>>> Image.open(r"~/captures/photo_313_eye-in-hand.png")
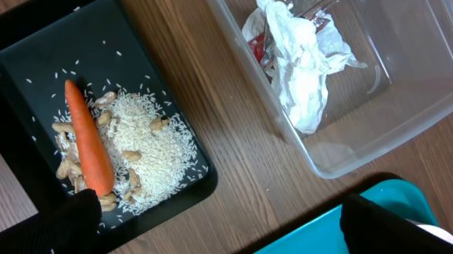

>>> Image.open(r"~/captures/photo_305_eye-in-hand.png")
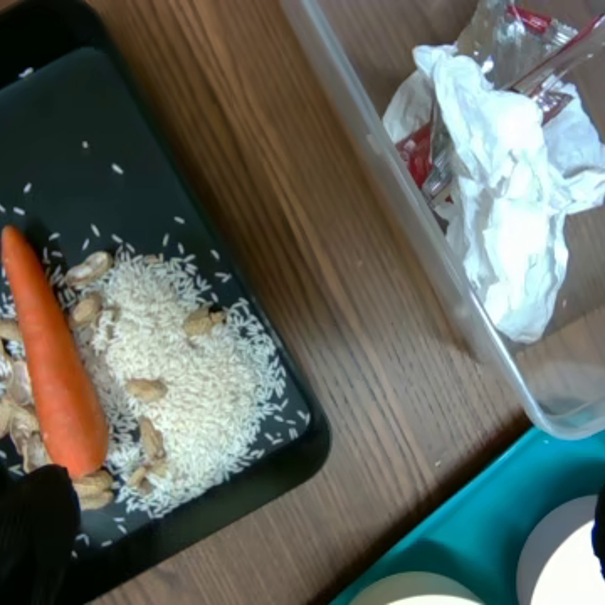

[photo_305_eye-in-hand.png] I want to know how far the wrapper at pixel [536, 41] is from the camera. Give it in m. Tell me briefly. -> The camera is separated from the wrapper at pixel [536, 41] by 0.289 meters.
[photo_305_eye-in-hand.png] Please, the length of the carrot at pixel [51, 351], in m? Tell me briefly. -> In real life, the carrot at pixel [51, 351] is about 0.136 meters long.
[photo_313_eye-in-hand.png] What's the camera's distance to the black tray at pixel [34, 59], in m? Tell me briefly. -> Along the camera's viewing axis, the black tray at pixel [34, 59] is 0.292 meters out.
